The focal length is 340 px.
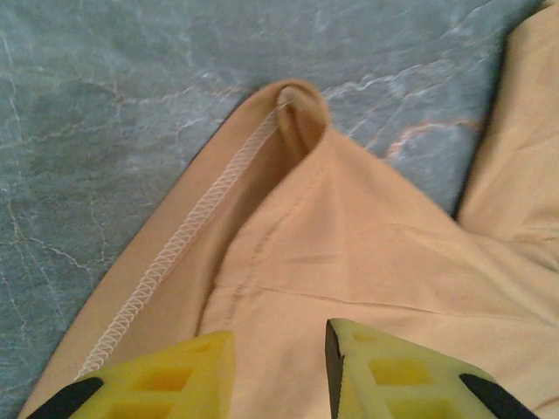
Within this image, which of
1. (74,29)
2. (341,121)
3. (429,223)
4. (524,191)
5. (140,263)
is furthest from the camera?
(524,191)

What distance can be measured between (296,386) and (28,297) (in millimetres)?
121

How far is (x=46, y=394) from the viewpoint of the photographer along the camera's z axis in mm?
118

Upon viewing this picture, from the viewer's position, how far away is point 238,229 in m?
0.138

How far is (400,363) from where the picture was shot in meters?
0.068

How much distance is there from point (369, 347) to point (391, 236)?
10.8cm

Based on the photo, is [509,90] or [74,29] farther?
[509,90]

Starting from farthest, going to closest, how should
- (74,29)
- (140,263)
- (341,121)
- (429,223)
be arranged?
(429,223), (341,121), (140,263), (74,29)

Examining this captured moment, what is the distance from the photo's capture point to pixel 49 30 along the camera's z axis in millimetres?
97

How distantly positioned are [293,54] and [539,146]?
18.2 cm

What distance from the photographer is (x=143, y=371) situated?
67 millimetres

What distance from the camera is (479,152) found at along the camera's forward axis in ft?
0.639

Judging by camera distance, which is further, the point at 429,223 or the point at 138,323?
the point at 429,223

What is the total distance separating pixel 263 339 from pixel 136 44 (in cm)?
12.5

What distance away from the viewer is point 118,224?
4.59 inches

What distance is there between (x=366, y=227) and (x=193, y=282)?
0.083 m

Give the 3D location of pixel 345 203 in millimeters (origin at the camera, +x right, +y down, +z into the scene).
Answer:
(32, -3, 155)

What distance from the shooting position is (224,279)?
14.0cm

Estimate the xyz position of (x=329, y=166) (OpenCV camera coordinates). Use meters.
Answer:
(0.023, -0.019, 0.148)

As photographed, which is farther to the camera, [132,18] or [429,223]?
[429,223]

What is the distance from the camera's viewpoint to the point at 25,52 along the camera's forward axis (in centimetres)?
9.5

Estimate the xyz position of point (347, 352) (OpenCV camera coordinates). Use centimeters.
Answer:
(1.5, 2.9, 7.0)

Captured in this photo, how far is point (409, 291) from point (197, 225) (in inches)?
4.71
